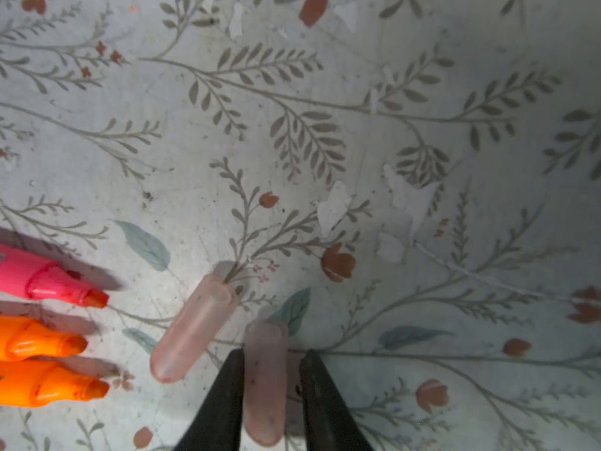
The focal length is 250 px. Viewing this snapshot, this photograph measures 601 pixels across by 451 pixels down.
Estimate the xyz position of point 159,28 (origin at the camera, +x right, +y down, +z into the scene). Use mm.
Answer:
(-50, -65, 82)

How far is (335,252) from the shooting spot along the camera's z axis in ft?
0.30

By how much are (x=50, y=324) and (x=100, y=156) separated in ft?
0.23

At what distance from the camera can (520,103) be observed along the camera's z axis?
0.281 feet

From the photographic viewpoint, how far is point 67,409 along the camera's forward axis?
0.335 ft

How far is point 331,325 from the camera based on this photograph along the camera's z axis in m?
0.10

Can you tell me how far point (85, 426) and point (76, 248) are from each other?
7.5 cm

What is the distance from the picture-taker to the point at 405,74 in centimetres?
8.5

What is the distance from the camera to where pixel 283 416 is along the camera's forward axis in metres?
0.10

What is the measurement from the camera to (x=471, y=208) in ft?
0.29

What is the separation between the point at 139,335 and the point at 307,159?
0.305ft

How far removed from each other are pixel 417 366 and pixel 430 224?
48 mm

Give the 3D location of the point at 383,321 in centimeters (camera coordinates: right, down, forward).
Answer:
(2.9, 3.2, 9.5)

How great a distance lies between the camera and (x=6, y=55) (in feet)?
0.27

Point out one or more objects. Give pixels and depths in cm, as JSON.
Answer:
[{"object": "translucent pen cap", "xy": [265, 386], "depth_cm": 9.2}]
